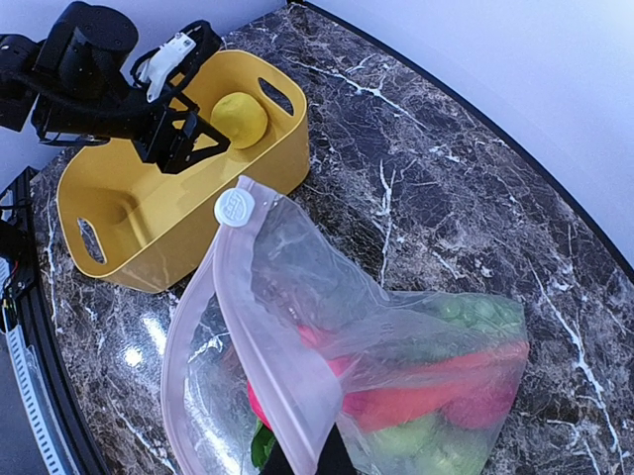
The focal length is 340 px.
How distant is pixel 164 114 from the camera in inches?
11.11

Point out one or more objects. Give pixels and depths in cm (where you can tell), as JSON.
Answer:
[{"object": "orange-red carrot", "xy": [426, 396], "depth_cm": 29.6}, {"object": "white slider", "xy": [235, 207], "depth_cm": 13.5}, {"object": "pink zipper", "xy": [263, 336]}]

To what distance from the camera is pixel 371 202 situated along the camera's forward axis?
0.409m

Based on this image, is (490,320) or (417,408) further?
(490,320)

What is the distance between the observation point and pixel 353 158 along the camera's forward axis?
0.438 meters

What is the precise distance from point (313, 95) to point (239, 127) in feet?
0.474

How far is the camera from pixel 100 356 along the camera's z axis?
38.0 cm

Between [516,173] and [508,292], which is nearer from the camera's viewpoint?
[508,292]

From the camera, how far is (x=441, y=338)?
0.318 m

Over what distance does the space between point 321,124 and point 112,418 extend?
1.627 feet

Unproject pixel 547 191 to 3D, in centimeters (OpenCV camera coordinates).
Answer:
(32.4, -6.3, 37.8)

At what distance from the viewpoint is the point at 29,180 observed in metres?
0.552

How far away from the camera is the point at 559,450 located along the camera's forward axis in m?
0.257

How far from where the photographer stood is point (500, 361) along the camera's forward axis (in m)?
0.306

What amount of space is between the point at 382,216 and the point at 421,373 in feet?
0.617

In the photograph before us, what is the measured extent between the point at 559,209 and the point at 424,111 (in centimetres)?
23.7

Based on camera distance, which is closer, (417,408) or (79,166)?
(417,408)

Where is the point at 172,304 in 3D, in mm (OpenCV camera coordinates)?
(-168, 82, 396)
